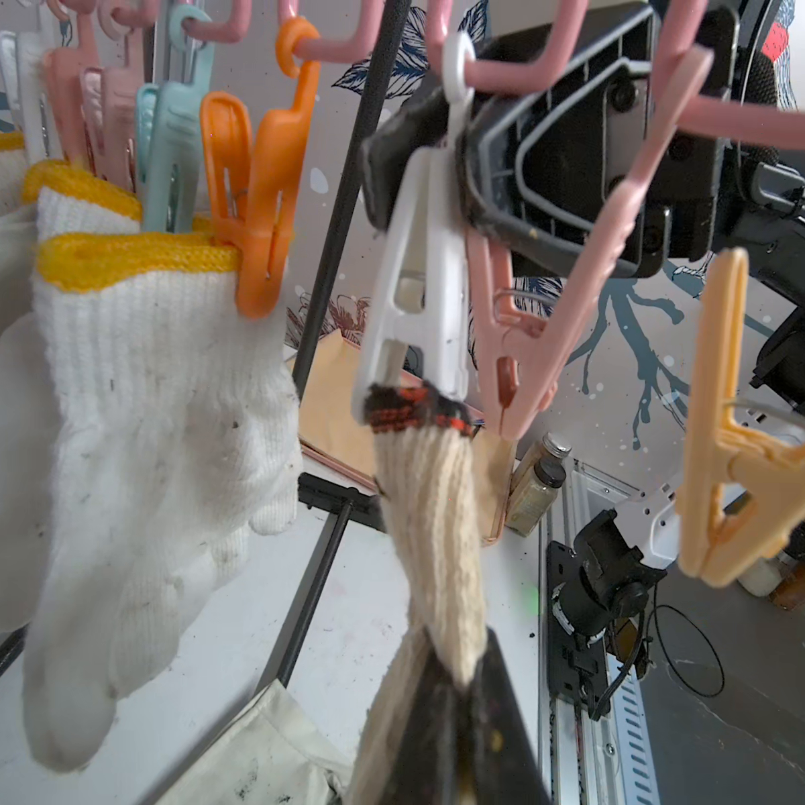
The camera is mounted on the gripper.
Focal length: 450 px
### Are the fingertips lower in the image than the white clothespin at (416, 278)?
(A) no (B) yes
(B)

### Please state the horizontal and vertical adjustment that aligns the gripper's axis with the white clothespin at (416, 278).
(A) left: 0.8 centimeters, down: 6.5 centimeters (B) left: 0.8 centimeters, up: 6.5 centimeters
(B)

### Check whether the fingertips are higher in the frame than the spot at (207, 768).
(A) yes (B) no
(A)

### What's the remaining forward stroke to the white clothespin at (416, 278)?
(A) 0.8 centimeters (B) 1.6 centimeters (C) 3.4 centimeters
(C)

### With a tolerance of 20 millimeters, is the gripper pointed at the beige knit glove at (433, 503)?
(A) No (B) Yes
(A)

